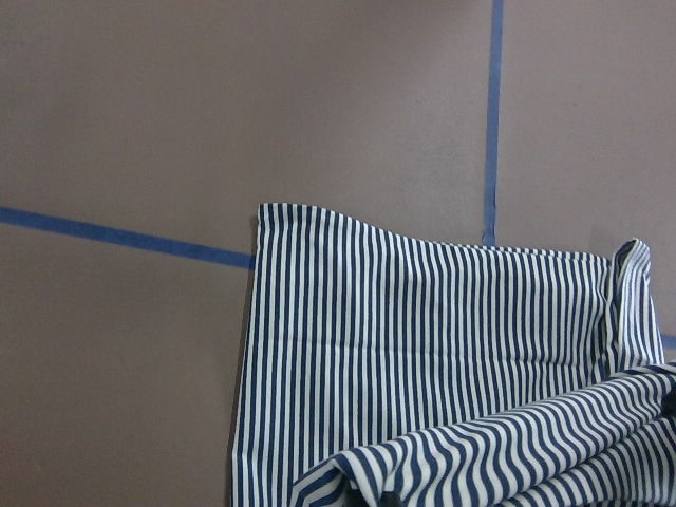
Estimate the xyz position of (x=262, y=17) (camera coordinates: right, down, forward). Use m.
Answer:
(-0.059, -0.187, 0.384)

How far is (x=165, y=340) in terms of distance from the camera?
1.024 feet

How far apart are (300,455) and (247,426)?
38 millimetres

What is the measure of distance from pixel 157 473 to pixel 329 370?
0.391 ft

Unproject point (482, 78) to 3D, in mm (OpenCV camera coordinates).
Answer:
(121, -149, 412)

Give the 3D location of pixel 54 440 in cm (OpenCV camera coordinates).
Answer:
(-16.6, 10.8, 28.6)

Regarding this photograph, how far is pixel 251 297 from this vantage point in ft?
1.079

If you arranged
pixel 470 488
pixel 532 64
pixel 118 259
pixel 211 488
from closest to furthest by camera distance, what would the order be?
pixel 470 488
pixel 211 488
pixel 118 259
pixel 532 64

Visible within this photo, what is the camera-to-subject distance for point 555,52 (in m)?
0.437

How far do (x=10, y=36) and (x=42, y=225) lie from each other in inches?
5.60

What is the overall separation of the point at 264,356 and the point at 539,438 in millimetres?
168

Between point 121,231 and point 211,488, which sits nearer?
point 211,488

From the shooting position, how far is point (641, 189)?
1.371 feet

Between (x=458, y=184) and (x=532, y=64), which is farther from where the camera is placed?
(x=532, y=64)

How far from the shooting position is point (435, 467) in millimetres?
231

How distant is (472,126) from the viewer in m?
0.399

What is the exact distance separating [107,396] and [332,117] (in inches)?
9.70

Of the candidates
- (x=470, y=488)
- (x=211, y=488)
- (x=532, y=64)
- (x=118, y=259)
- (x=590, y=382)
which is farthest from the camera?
(x=532, y=64)

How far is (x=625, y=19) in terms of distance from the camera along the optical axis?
465 millimetres

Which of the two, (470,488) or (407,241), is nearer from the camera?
(470,488)

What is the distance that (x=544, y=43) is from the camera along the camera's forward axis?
0.437m

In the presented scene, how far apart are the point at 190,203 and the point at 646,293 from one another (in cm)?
34.3

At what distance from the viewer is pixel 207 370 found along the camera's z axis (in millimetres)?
313
